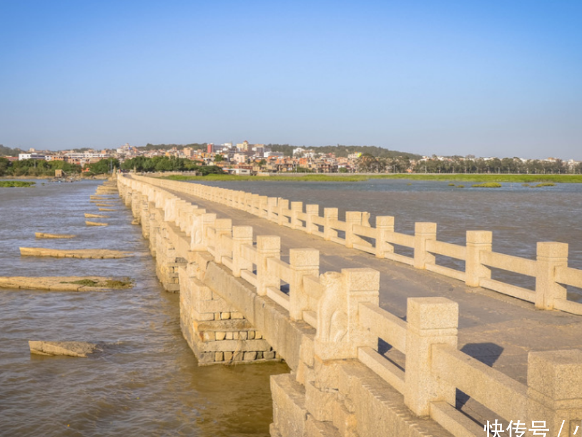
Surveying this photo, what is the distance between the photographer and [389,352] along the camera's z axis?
6.62 metres

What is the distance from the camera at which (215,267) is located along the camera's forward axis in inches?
477

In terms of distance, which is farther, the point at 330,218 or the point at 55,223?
the point at 55,223

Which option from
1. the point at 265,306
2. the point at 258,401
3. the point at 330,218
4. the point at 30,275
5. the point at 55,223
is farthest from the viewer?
the point at 55,223

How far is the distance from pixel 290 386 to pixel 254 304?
2.16 metres

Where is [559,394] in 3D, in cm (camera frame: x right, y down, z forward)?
(149, 98, 349)

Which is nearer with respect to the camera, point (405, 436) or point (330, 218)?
point (405, 436)

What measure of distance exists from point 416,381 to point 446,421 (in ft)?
1.29

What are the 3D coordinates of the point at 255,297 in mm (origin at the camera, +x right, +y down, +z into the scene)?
(-532, 1187, 9449)

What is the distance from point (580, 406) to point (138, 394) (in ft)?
30.8

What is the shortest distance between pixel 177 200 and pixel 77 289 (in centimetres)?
427

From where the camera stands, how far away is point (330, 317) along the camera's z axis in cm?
630

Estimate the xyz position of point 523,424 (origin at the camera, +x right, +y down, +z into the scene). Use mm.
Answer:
(1410, 1246, 3808)

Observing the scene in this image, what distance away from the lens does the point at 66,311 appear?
17652 millimetres

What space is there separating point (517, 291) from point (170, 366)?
7213mm

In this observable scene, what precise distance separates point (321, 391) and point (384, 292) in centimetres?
391

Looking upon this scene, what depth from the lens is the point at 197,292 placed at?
41.6 feet

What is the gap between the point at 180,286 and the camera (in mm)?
15312

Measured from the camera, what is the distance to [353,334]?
20.7ft

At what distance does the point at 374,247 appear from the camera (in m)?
15.3

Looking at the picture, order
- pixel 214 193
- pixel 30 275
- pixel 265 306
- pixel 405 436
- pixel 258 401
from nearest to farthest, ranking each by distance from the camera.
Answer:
pixel 405 436, pixel 265 306, pixel 258 401, pixel 30 275, pixel 214 193

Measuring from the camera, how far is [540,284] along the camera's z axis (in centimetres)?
877

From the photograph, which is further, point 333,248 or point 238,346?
point 333,248
